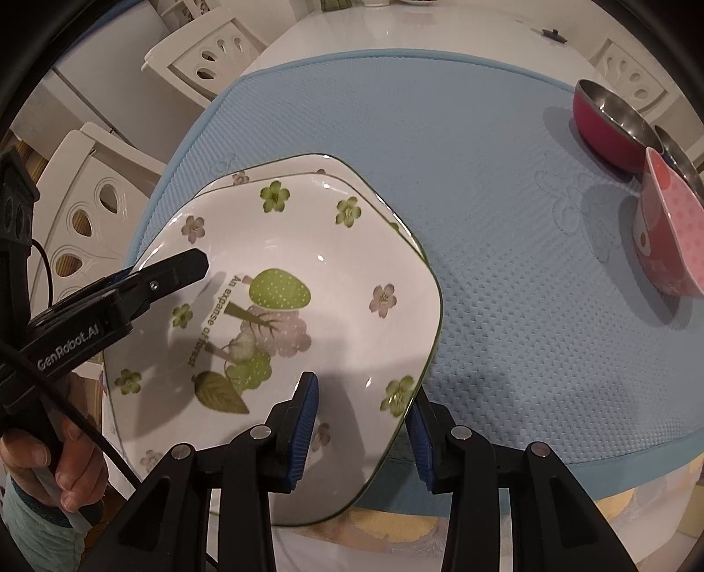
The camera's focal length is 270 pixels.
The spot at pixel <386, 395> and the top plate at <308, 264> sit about 82 mm from each other.
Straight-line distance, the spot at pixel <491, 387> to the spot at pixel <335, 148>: 217 mm.
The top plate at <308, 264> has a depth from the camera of 148 mm.
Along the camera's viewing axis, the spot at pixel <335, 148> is 204 mm out.
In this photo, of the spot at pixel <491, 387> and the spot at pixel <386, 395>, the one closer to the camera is the spot at pixel <386, 395>.
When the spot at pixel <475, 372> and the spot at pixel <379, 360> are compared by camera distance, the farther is the spot at pixel <475, 372>.
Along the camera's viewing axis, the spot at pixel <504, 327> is 148 mm out.
